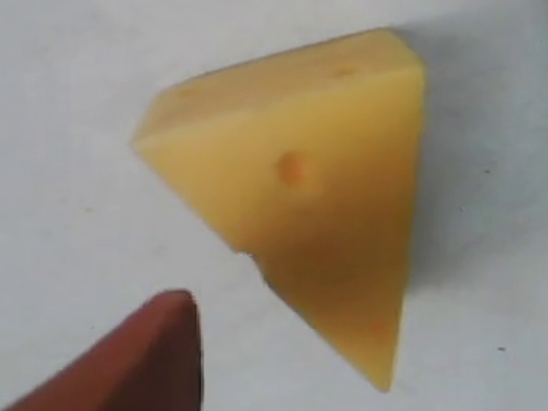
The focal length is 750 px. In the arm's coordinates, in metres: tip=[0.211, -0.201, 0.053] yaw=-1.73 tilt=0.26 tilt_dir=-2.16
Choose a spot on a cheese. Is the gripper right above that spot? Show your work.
Cheese: at (303, 174)
Where the gripper would land: (365, 268)
Offset right in the image ≈ -0.010 m
Offset up in the image ≈ 0.021 m
Image right, in the arm's axes = (cos(yaw), sin(yaw)) = (cos(-1.73), sin(-1.73)) = (-0.159, -0.987)
Image up, in the arm's axes = (-sin(yaw), cos(yaw)) = (0.987, -0.159)
Move = offset right × image right + offset up × image up = -0.010 × (-0.159, -0.987) + 0.021 × (0.987, -0.159) = (0.022, 0.007) m
Goal = tip + move = (0.211, -0.201) + (0.022, 0.007) = (0.233, -0.194) m
Length of the move = √(0.022² + 0.007²) = 0.023 m
Lined up (within 0.02 m)? 0.023 ≥ 0.02, so no
